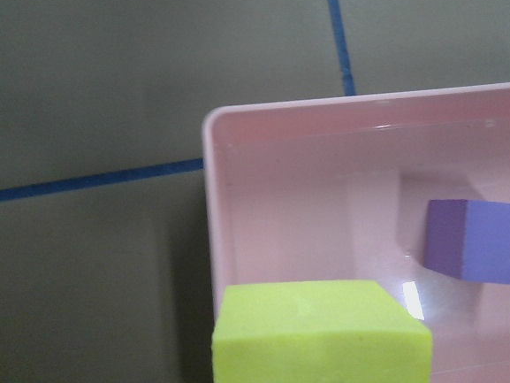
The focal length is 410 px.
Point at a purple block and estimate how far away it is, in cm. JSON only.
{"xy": [486, 241], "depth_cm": 31.6}
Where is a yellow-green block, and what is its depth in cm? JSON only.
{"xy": [318, 334], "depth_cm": 13.4}
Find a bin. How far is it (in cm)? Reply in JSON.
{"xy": [222, 225], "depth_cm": 28.3}
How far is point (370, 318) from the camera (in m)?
0.145
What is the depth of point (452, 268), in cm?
32.7
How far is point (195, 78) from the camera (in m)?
0.359
